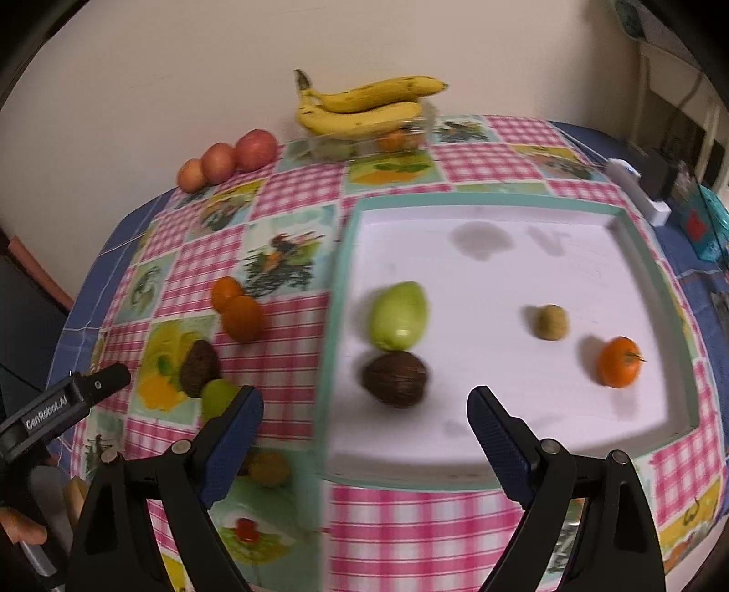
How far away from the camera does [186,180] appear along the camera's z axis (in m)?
0.411

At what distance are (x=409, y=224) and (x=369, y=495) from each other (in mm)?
228

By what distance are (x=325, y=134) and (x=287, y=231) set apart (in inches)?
5.61

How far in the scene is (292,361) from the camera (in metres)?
0.210

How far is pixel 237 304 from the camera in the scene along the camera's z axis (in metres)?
0.211

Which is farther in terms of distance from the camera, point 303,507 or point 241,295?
point 241,295

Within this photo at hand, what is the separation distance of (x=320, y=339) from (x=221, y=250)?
0.631 feet

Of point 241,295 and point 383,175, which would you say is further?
point 383,175

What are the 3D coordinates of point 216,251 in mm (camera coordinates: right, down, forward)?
(-183, -77, 308)

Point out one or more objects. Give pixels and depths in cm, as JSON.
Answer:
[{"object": "dark brown avocado", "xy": [198, 367], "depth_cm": 19.5}, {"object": "small tan round fruit", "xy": [269, 467], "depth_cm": 15.1}, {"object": "small tan kiwi-like fruit", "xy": [551, 321], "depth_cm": 15.8}, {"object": "pink-checked fruit-print tablecloth", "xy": [292, 328], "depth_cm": 22.6}, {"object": "dark brown round fruit", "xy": [395, 378], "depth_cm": 15.5}, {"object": "green oval fruit", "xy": [219, 396], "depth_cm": 17.0}]

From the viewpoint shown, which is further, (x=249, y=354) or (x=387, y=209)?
(x=387, y=209)

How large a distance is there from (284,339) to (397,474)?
0.135 m

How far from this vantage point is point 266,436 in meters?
0.182

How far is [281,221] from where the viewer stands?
0.301 metres

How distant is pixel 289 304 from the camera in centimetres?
24.0

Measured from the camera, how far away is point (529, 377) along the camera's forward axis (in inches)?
6.34

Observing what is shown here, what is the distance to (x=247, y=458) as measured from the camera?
6.53 inches

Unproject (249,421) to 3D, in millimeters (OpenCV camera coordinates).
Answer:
(-43, 41, 94)
